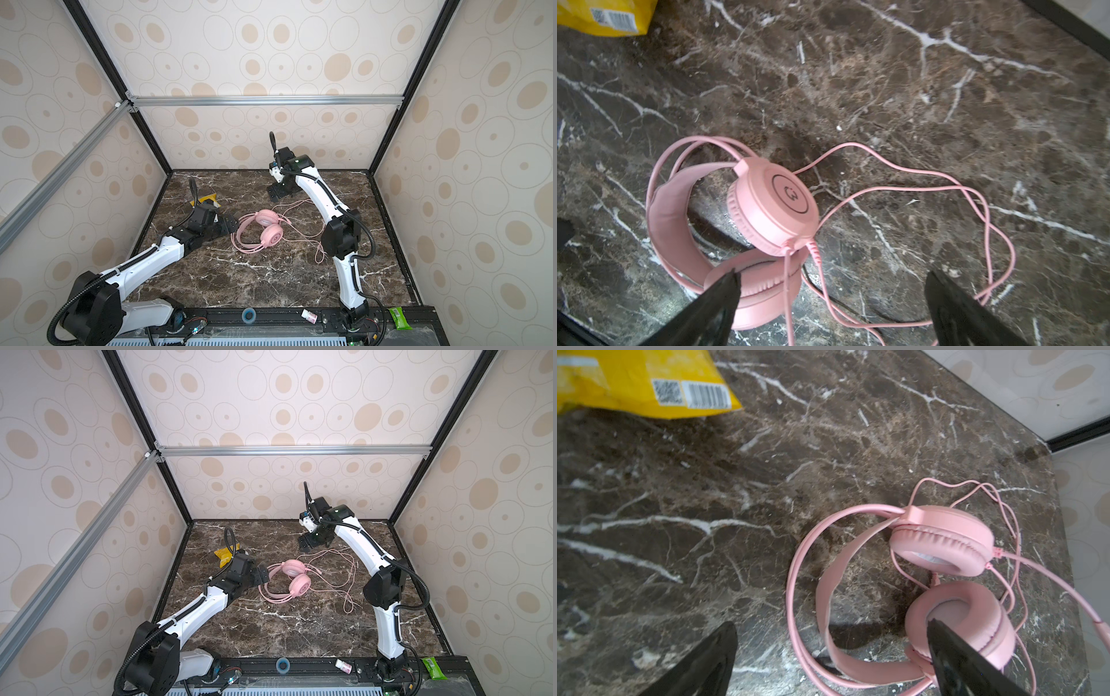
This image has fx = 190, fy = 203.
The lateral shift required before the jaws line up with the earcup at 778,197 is 5.2 centimeters left.
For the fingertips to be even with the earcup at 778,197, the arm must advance 9.9 centimeters.
